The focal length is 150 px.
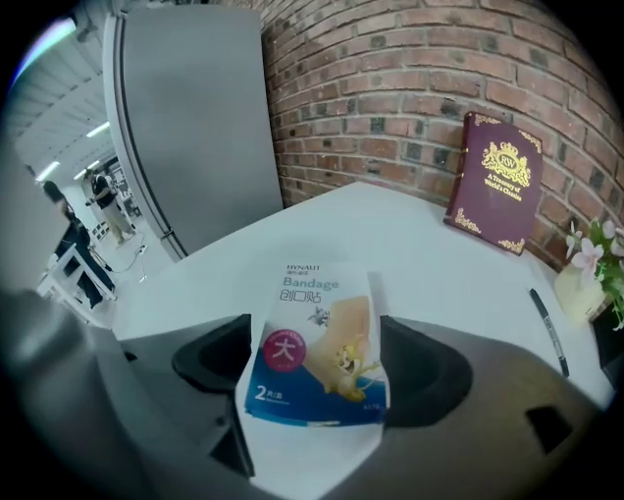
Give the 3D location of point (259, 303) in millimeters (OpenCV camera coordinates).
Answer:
(-56, 57, 148)

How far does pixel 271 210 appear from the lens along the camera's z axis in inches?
26.93

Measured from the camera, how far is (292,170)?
628 mm

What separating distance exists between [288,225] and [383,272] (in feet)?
0.562

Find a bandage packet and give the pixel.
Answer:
(316,336)

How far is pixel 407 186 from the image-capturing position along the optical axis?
1.081 feet

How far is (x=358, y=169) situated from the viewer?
16.10 inches

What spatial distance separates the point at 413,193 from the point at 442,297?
12.14 inches

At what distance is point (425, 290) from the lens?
0.140 m

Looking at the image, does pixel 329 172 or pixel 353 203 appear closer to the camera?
pixel 353 203

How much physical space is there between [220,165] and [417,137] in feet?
1.989

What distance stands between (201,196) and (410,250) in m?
0.621

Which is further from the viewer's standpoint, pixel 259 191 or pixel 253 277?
pixel 259 191

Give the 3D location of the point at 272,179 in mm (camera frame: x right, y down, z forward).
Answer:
(-178, -316, 609)

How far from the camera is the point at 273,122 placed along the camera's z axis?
1.772 ft

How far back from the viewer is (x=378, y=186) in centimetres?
39.0

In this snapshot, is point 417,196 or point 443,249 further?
point 417,196

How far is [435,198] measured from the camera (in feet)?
0.958
